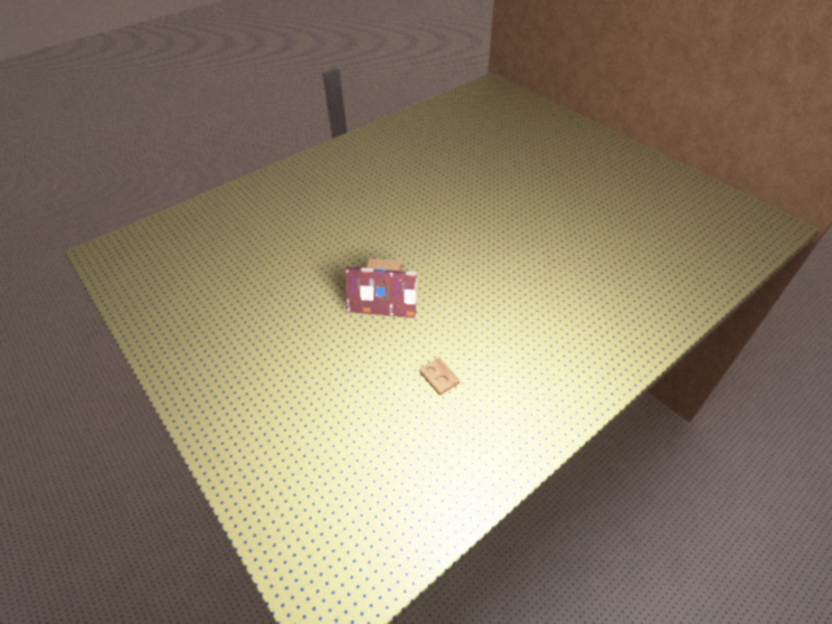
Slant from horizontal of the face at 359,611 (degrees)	0 deg
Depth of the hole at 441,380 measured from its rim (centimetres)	0.7 centimetres
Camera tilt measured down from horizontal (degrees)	48 deg
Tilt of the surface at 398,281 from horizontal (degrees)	72 deg
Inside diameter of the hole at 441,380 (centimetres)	2.3 centimetres
